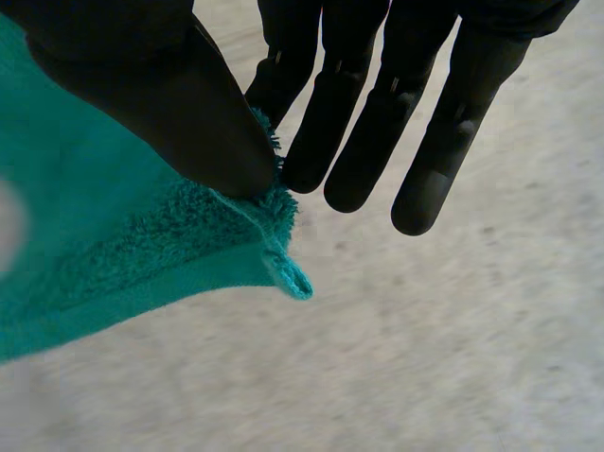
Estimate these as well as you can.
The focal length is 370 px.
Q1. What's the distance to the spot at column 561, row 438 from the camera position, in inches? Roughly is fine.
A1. Looks like 23 in.

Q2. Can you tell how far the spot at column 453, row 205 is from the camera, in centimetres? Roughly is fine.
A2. About 57 cm.

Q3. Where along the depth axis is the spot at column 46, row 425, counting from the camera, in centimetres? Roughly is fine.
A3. 46 cm or so.

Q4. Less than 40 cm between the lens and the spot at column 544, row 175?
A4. No.

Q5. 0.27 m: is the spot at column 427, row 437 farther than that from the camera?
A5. Yes.

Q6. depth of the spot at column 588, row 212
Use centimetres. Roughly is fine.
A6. Depth: 60 cm.

